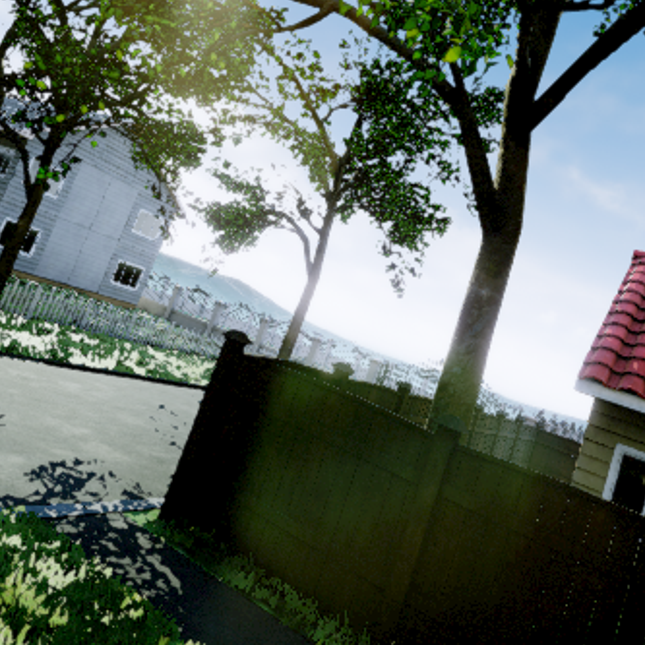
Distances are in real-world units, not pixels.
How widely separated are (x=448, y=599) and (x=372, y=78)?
1976 centimetres

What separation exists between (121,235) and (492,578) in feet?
100

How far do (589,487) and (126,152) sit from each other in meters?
27.9

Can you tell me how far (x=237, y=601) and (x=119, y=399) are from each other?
306 inches

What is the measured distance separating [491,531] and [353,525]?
1.40 metres

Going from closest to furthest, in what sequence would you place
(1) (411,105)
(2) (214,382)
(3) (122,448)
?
(2) (214,382) → (3) (122,448) → (1) (411,105)

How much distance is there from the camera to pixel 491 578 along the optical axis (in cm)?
606

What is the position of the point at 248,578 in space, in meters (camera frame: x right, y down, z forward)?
(-0.75, 2.52, 6.73)

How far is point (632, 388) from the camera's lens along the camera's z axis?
1046cm

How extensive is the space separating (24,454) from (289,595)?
3.93 m

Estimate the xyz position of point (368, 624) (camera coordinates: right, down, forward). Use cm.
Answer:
(44, 285, 651)

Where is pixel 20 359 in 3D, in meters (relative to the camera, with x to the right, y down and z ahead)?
(-6.63, 0.72, 13.79)

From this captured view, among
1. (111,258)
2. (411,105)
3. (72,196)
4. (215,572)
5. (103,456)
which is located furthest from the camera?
(111,258)

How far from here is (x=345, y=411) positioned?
7017 mm

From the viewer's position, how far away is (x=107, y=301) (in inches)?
1332

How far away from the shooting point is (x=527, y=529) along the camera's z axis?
596 cm

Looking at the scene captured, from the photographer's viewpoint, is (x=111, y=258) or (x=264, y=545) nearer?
(x=264, y=545)

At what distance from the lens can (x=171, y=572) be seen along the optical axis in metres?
6.58

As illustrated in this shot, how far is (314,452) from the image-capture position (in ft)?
23.3

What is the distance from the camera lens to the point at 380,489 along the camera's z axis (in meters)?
6.69

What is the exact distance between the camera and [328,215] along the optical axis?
83.7 ft

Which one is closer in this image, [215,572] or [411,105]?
[215,572]

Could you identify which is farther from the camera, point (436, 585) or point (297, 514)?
point (297, 514)
